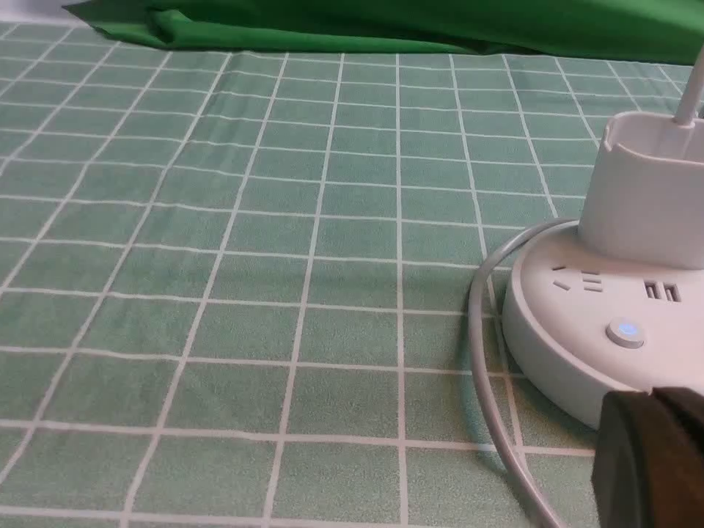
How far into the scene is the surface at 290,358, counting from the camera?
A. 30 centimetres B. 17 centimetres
A
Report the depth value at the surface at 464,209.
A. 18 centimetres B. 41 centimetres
B
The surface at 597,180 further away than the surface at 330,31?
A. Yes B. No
B
